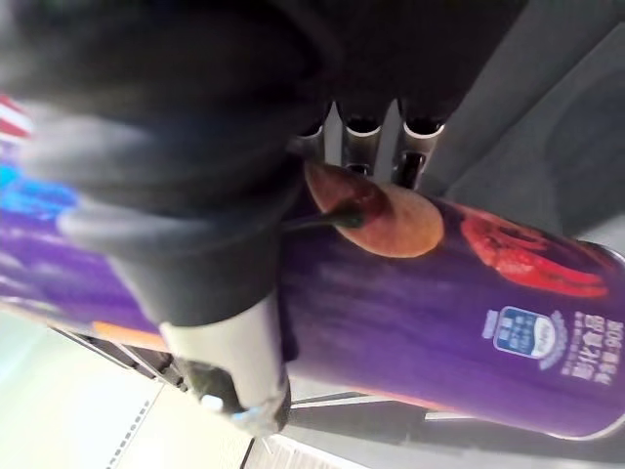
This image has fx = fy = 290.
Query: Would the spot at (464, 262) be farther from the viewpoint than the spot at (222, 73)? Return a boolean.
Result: true
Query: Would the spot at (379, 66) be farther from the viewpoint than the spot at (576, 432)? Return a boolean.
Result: false
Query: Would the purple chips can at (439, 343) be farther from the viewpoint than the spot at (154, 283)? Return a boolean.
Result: true
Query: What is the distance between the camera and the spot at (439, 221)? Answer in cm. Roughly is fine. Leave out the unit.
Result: 10
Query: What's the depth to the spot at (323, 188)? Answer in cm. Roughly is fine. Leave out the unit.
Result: 9
